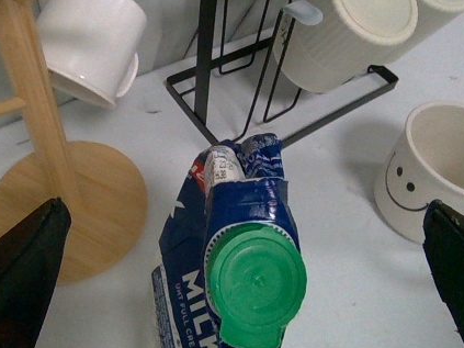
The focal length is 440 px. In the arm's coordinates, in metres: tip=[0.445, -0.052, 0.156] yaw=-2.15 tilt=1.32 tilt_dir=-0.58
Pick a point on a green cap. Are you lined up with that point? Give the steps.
Green cap: pixel (255, 280)
Going straight down, the gripper lands at: (221, 276)
Error right in the image ≈ 0.010 m
Error up in the image ≈ -0.001 m
Image right, in the arm's axes = (cos(yaw), sin(yaw)) = (cos(-2.15), sin(-2.15)) = (-0.547, -0.837)
Image up, in the arm's axes = (-sin(yaw), cos(yaw)) = (0.837, -0.547)
Move = error right × image right + error up × image up = 0.010 × (-0.547, -0.837) + (-0.001) × (0.837, -0.547) = (-0.006, -0.008) m
New position = tip + move = (0.445, -0.052) + (-0.006, -0.008) = (0.439, -0.060) m
Distance to move = √((-0.006)² + (-0.008)²) = 0.010 m
Lined up (within 0.02 m)? 0.010 < 0.02, so yes
